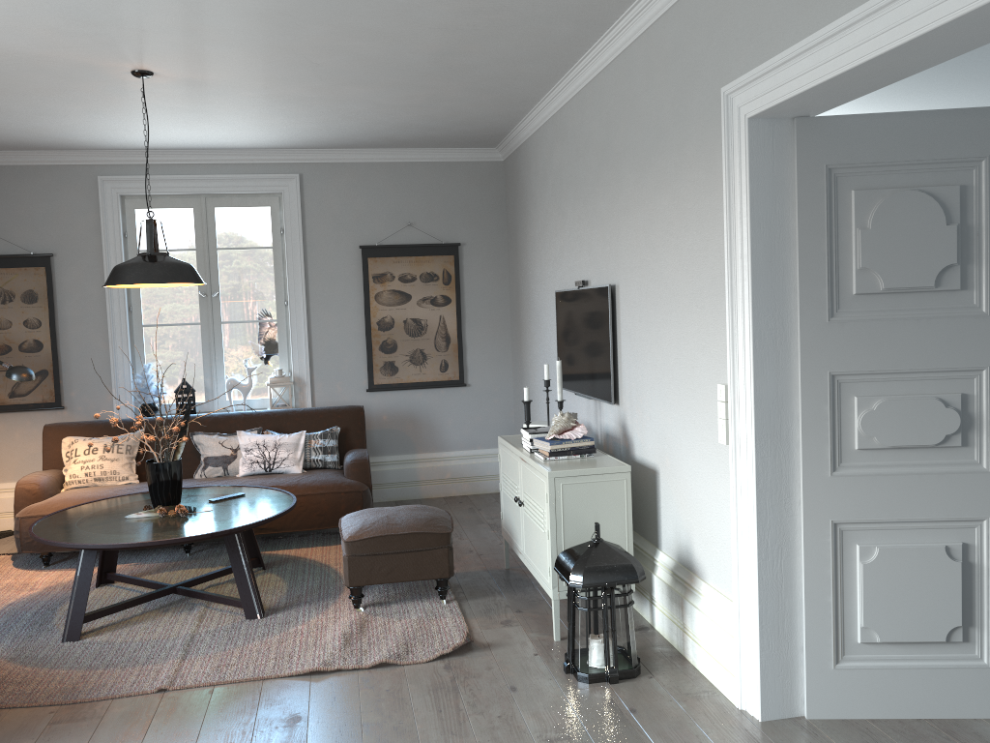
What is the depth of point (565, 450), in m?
4.110
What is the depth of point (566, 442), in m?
4.106
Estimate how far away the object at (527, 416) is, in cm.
453.7
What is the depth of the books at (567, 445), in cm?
410.9
